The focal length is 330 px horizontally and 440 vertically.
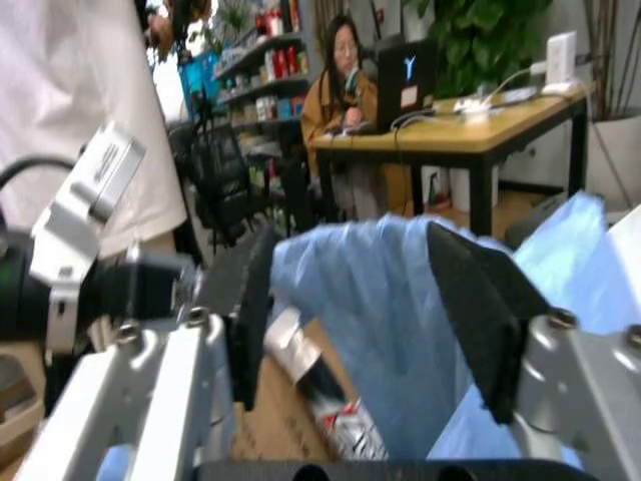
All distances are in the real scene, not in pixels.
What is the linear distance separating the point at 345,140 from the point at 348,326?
1.298 metres

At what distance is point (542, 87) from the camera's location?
1348mm

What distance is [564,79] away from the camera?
1282mm

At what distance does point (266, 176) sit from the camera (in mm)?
2691

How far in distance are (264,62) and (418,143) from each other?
1.900m

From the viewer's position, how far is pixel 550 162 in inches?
96.05

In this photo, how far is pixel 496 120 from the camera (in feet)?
3.686

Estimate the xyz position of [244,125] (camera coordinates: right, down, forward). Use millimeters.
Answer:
(-720, -841, 3219)

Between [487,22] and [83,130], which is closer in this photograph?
[83,130]

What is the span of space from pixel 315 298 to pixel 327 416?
7.5 cm

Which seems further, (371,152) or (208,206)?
(208,206)

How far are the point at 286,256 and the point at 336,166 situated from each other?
4.978 feet

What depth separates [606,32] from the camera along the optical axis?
6.027 ft

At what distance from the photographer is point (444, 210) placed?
2.650 meters

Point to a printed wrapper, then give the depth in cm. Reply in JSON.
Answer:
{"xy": [336, 426], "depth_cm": 22.1}

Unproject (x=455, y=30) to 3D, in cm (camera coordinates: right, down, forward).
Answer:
(95.3, -108.2, 224.1)

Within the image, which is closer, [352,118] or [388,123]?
[388,123]

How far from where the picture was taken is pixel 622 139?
5.750ft
